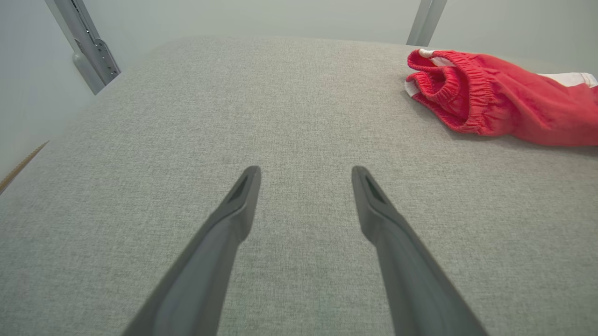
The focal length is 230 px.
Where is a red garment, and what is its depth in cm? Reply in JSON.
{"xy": [493, 99], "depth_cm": 20.4}
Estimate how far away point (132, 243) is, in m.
0.16
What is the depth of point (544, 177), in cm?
20.3
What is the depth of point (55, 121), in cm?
52.5
